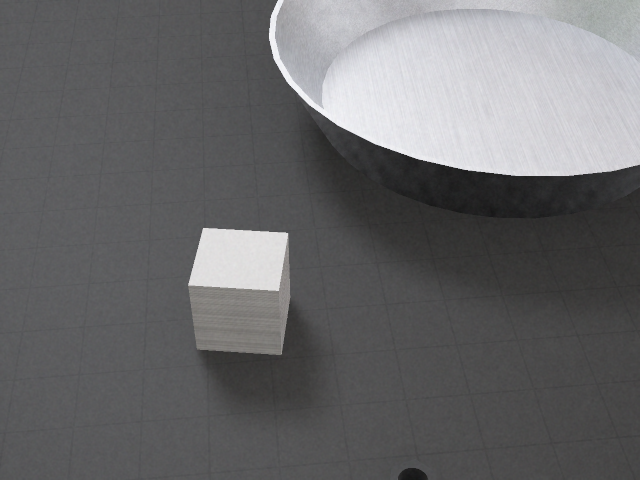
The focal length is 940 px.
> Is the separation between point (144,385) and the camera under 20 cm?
No.
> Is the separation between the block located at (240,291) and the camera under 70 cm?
Yes.
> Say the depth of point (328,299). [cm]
Depth: 40.6 cm.
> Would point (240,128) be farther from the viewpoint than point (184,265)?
Yes.
